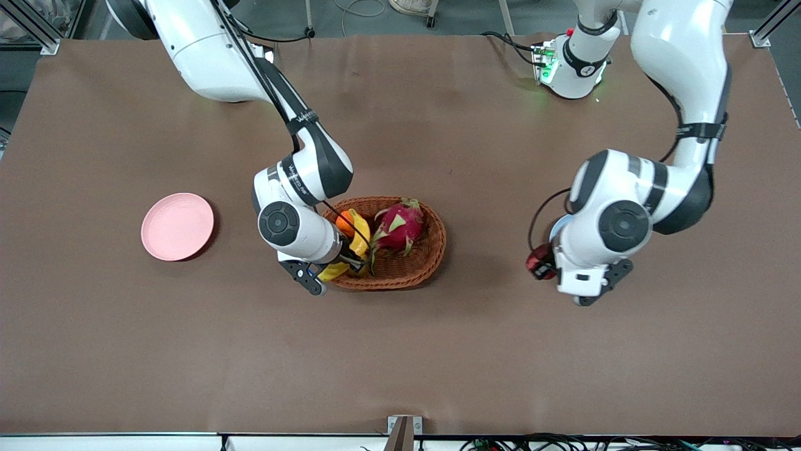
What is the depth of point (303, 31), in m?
2.414
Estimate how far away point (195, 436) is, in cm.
96.7
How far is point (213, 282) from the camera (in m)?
1.094
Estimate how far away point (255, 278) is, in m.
1.096
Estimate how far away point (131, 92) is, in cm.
131.7
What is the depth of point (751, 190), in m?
1.161
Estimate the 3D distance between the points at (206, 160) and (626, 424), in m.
1.308
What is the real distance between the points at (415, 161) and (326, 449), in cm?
78.0
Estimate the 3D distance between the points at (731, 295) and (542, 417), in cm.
58.4
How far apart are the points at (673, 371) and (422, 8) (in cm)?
223.5
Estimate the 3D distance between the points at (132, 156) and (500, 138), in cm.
109.9
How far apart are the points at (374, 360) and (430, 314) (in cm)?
18.0
